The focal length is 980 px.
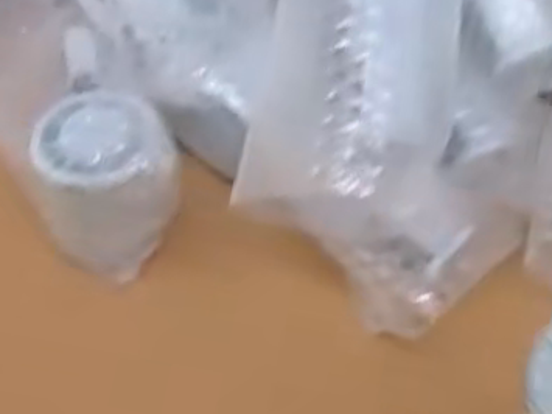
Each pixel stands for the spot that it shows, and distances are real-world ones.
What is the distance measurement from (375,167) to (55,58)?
7.26 inches

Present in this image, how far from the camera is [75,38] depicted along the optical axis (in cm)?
49.4

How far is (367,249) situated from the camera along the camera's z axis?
43.9cm

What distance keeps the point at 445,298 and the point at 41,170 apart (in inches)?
7.23

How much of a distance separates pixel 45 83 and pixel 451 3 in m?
0.198

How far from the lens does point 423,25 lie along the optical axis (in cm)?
46.7

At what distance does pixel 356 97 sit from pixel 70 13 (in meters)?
0.176

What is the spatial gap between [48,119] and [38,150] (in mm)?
19

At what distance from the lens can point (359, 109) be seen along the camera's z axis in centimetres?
39.9

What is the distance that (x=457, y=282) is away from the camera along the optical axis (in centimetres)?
43.3

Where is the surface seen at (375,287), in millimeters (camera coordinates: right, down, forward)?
(44, 35, 431)

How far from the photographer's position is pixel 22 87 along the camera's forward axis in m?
0.473

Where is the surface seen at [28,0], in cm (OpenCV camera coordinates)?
(-12.4, -10.4, 50.1)

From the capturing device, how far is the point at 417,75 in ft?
1.529

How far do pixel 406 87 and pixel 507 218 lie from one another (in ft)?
0.257

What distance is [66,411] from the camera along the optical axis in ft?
1.675

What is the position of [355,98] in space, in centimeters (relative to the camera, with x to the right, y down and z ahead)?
(3.3, -4.4, 40.3)

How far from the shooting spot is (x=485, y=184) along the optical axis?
0.464 m
